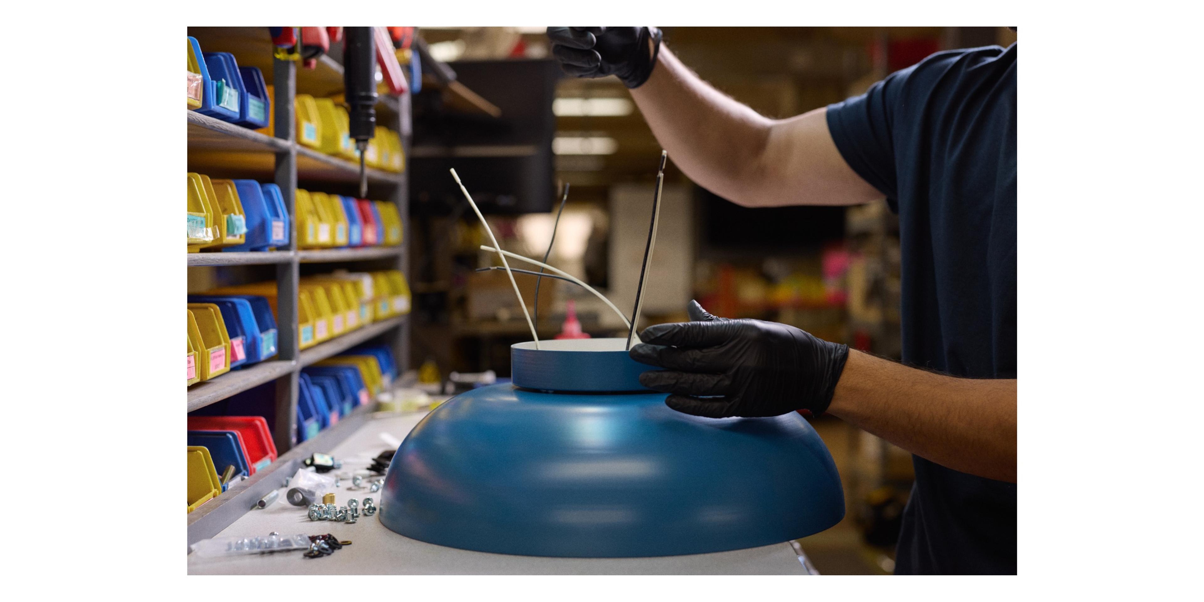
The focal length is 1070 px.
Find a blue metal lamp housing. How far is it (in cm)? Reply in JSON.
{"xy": [604, 468], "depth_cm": 92.3}
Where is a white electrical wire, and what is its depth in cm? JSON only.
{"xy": [499, 254], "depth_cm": 107.4}
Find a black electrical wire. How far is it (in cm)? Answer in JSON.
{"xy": [548, 253], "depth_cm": 111.0}
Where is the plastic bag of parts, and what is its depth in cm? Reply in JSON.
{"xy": [249, 544], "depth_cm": 98.0}
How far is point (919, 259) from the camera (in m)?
1.340
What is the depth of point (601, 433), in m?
0.942
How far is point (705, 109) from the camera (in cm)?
153.6
